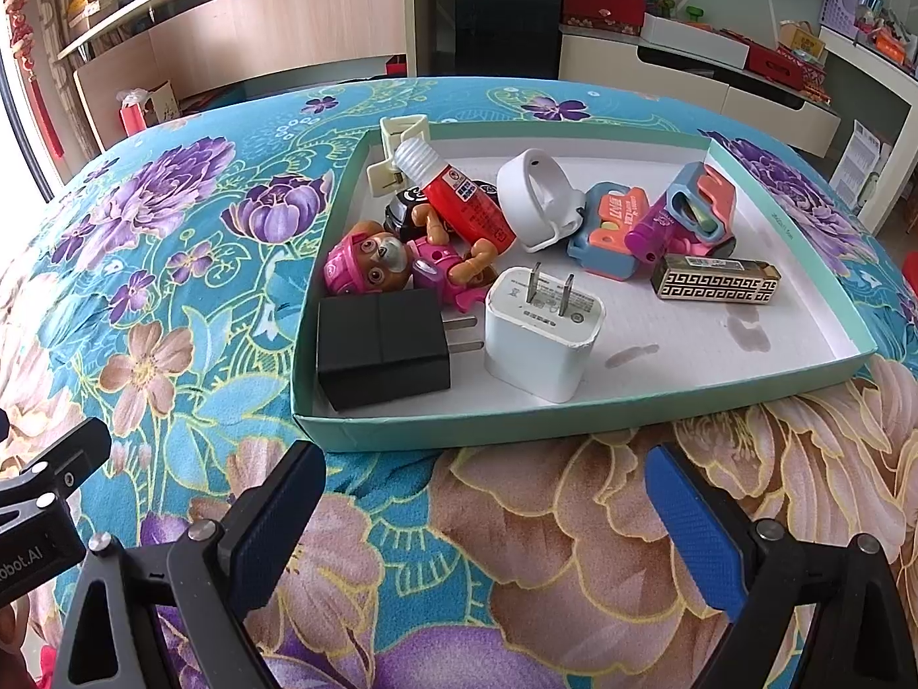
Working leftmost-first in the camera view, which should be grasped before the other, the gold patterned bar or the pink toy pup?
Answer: the pink toy pup
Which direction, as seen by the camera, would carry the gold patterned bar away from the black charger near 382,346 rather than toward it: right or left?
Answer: right
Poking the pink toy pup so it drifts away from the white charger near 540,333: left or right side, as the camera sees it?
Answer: right
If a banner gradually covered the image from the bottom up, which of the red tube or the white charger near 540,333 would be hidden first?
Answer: the white charger
